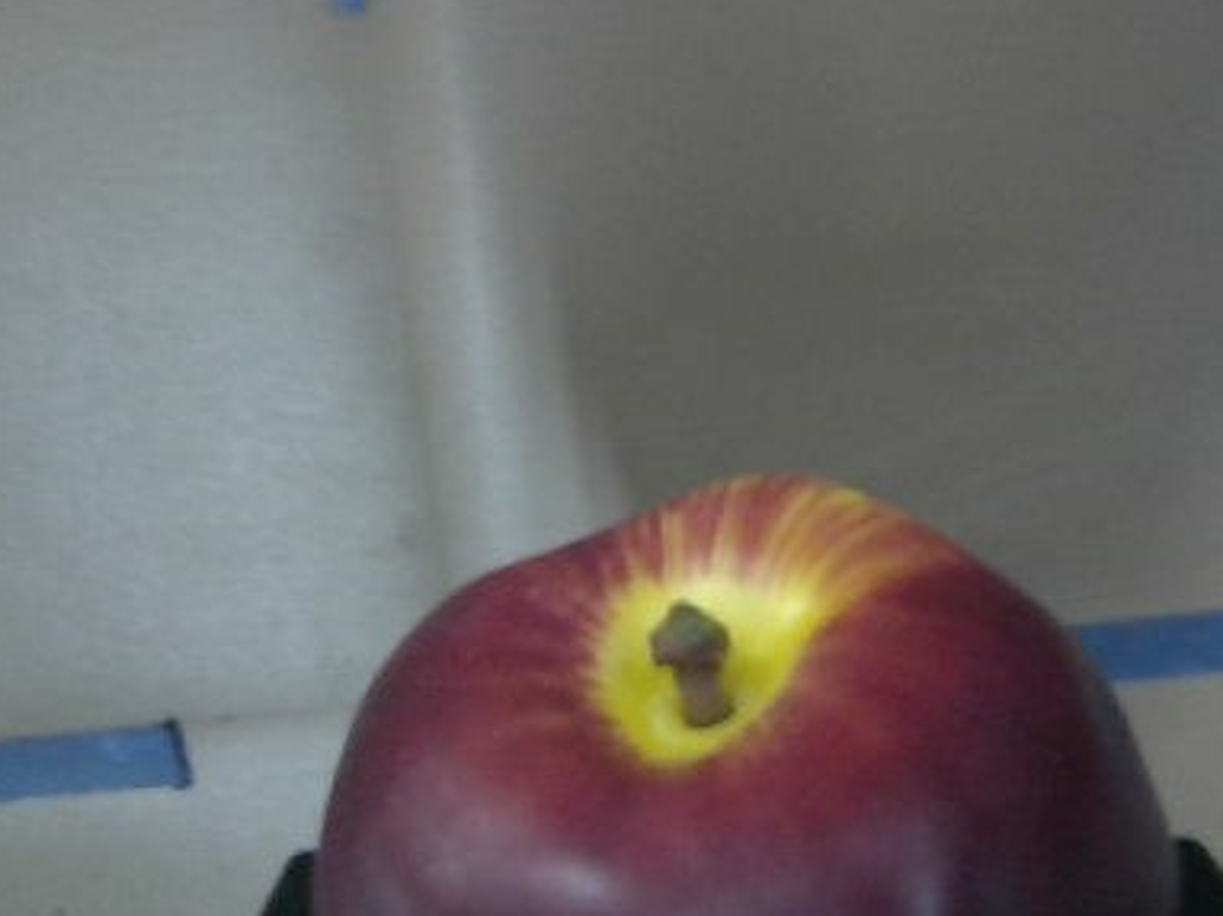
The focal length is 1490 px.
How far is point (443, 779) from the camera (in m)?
0.118
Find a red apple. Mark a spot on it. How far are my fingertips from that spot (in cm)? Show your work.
Where the fingertips would meet: at (737, 901), depth ≈ 16.0 cm
Red apple: at (744, 815), depth ≈ 11.0 cm
Forward = object depth − fingertip depth = 11.0 − 16.0 = -5.0 cm
Right of the fingertips ≈ -0.3 cm
Down from the fingertips ≈ -2.4 cm
Straight-line distance = √(forward² + right² + down²) = √((-5.0)² + (-0.3)² + (-2.4)²) = 5.6 cm
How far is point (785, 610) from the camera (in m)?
0.127
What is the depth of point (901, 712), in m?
0.115
